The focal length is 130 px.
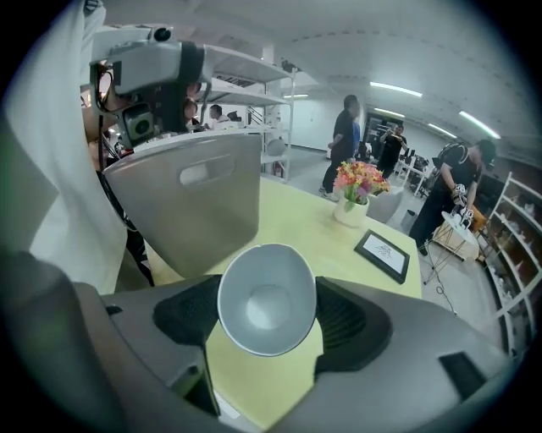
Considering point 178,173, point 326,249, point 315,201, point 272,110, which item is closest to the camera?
point 178,173

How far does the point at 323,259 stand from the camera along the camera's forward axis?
0.27 meters

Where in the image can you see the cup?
(267, 298)

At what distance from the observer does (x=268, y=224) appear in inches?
14.65

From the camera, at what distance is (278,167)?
2.50 meters

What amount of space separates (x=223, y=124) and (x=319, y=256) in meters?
1.56

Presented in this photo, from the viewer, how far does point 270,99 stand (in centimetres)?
133.4

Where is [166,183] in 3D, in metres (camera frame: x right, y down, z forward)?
(-0.118, -0.035, 0.118)

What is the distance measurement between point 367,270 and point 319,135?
20.546 feet

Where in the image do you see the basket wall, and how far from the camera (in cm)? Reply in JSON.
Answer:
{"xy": [190, 203], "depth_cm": 15.4}

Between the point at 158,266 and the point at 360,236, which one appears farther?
the point at 360,236

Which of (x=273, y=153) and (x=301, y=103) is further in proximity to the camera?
(x=301, y=103)

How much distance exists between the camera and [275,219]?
39.2 cm

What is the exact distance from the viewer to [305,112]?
15.360 feet

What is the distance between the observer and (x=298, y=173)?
347.4cm

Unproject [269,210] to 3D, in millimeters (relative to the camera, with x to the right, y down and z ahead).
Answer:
(-1, -13, 432)

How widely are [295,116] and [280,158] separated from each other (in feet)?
15.86

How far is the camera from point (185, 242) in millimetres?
172

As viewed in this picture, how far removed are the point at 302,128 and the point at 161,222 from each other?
6636 mm
